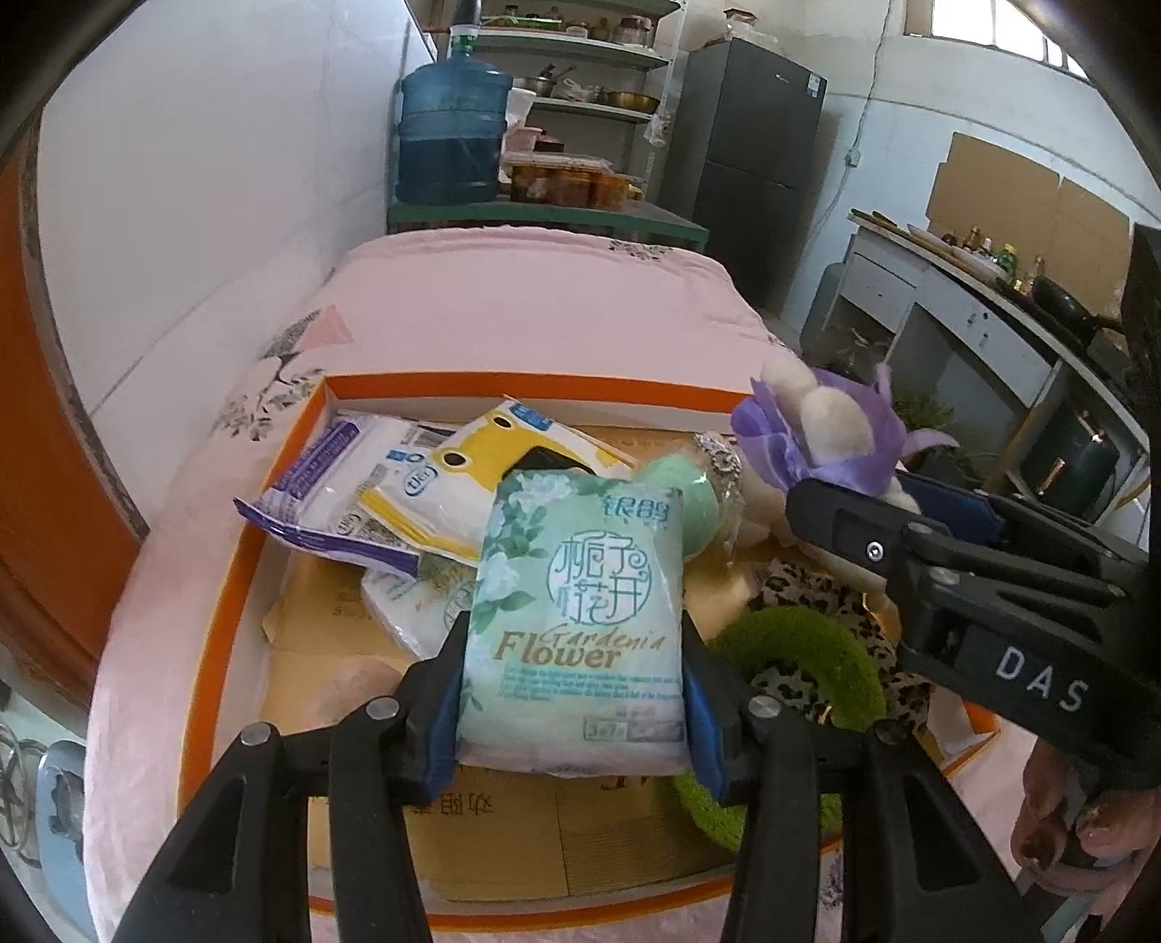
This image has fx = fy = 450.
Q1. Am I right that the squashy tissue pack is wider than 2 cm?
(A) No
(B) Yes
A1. B

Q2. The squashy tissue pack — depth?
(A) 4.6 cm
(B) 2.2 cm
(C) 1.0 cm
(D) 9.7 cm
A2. D

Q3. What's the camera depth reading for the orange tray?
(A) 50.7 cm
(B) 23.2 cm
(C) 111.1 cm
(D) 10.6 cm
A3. D

